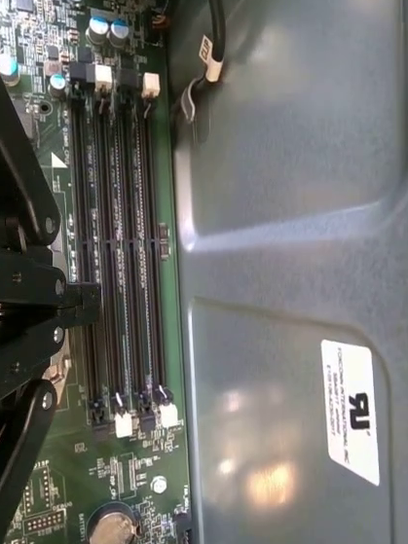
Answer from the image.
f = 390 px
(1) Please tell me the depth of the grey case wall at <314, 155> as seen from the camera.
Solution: 10.0 centimeters
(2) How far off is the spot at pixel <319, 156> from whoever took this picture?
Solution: 9.8 centimeters
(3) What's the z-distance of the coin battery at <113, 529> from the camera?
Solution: 17.2 centimeters
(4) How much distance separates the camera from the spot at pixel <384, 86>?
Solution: 7.8 centimeters
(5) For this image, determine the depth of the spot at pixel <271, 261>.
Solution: 11.5 centimeters
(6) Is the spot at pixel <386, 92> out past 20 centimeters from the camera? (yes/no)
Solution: No
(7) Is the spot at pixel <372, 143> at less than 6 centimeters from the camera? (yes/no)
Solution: No
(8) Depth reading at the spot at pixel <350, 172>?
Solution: 8.8 centimeters
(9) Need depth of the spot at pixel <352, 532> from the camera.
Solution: 9.0 centimeters
